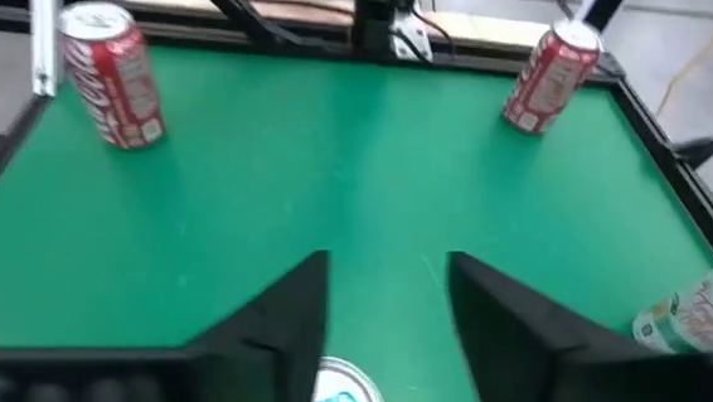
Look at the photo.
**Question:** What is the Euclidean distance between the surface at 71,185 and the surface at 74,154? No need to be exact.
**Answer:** Roughly 4 cm in a straight line.

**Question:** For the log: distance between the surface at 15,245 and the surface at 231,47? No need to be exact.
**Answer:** Just about 33 cm.

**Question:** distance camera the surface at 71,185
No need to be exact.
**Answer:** It's roughly 37 cm from the lens.

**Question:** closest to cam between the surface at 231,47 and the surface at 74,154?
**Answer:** The nearer one is the surface at 74,154.

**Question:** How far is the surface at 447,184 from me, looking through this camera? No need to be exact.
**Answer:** It's 44 cm away.

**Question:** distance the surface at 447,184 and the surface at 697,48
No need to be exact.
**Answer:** It comes to 342 cm.

